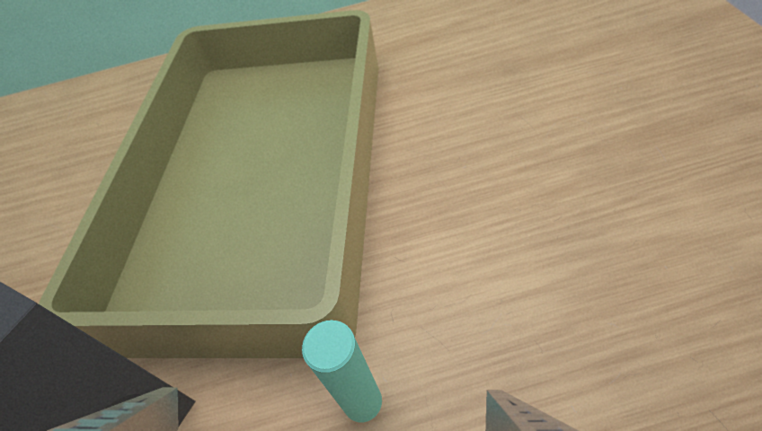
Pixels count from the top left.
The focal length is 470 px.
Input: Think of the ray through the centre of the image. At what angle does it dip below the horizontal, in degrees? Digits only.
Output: 53
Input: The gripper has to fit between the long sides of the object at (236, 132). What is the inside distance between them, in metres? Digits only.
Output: 0.141
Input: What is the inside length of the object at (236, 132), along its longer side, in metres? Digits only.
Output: 0.241
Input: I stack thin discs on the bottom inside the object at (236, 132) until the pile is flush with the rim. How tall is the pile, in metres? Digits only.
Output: 0.037
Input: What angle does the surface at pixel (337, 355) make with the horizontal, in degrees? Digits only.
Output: 0
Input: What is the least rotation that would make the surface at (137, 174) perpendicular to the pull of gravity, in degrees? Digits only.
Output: 90
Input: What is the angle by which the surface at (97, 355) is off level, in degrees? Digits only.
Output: 90
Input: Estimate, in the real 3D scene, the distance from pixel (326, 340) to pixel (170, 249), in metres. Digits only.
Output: 0.169
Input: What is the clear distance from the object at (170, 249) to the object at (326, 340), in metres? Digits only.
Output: 0.017
